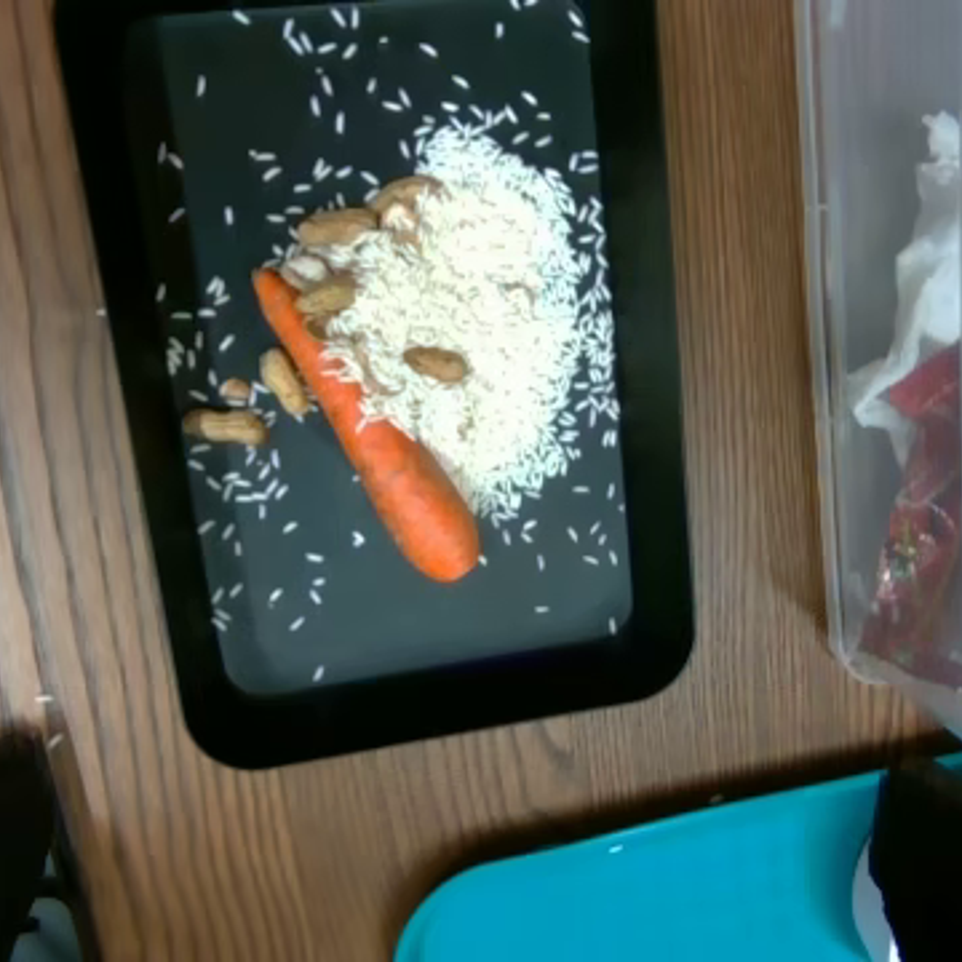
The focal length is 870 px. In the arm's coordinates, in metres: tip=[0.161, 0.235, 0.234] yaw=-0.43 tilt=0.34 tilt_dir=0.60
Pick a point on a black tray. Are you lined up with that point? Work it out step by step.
Black tray: at (554, 637)
Spot straight below the gripper: (349, 470)
Error right in the picture ≈ 0.083 m
Error up in the picture ≈ -0.070 m
Picture right, in the arm's axes = (cos(yaw), sin(yaw)) = (cos(-0.43), sin(-0.43)) = (0.909, -0.417)
Picture up, in the arm's axes = (-sin(yaw), cos(yaw)) = (0.417, 0.909)
Move = error right × picture right + error up × picture up = 0.083 × (0.909, -0.417) + (-0.070) × (0.417, 0.909) = (0.046, -0.098) m
New position = tip + move = (0.161, 0.235) + (0.046, -0.098) = (0.207, 0.137) m
Length of the move = √(0.046² + (-0.098)²) = 0.108 m
Lined up (within 0.02 m)? 0.108 ≥ 0.02, so no
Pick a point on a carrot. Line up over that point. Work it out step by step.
Carrot: at (423, 511)
Spot straight below the gripper: (349, 470)
Error right in the picture ≈ 0.025 m
Error up in the picture ≈ -0.012 m
Picture right, in the arm's axes = (cos(yaw), sin(yaw)) = (cos(-0.43), sin(-0.43)) = (0.909, -0.417)
Picture up, in the arm's axes = (-sin(yaw), cos(yaw)) = (0.417, 0.909)
Move = error right × picture right + error up × picture up = 0.025 × (0.909, -0.417) + (-0.012) × (0.417, 0.909) = (0.018, -0.021) m
New position = tip + move = (0.161, 0.235) + (0.018, -0.021) = (0.179, 0.214) m
Length of the move = √(0.018² + (-0.021)²) = 0.028 m
Already lined up (within 0.02 m)? 0.028 ≥ 0.02, so no
